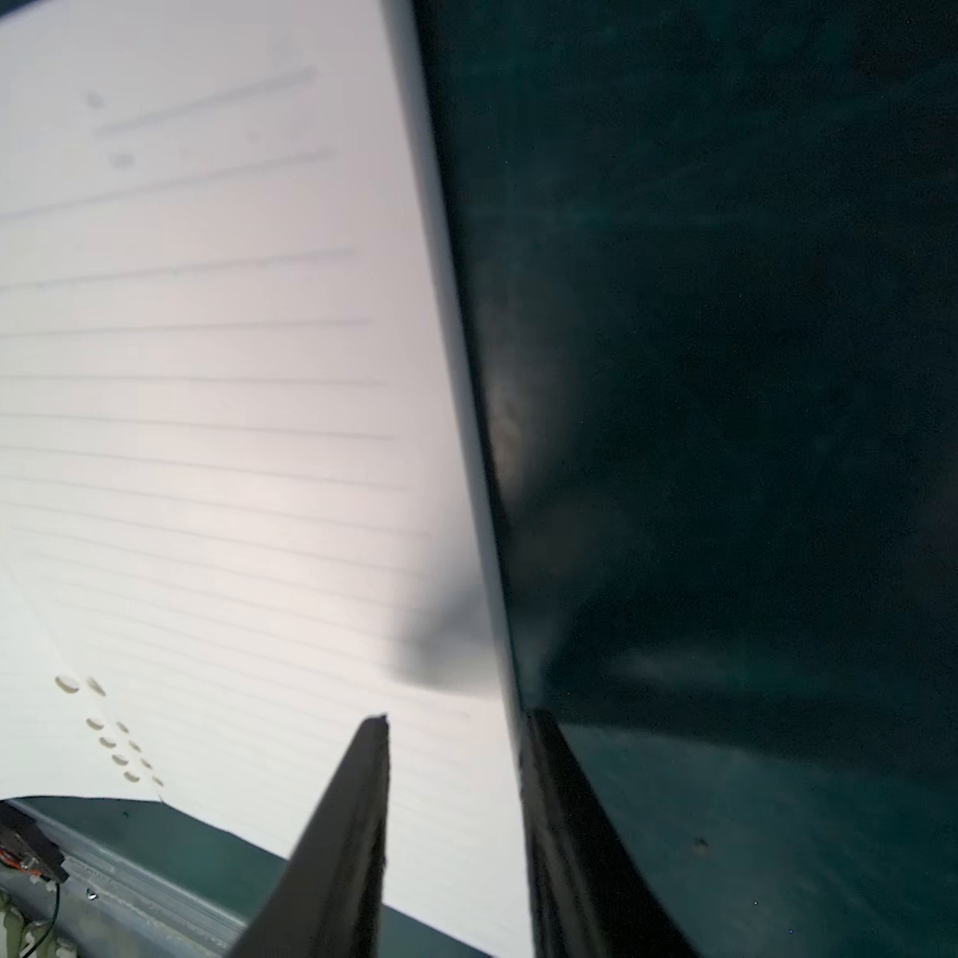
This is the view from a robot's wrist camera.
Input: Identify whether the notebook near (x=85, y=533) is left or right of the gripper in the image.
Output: left
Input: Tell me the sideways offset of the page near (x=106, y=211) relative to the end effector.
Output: left by 4.8 cm
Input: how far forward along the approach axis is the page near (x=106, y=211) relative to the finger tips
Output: about 2.0 cm
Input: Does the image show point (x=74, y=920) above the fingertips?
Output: no
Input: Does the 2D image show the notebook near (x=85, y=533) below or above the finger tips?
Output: above
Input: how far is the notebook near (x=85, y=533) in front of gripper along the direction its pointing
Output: about 4.0 cm
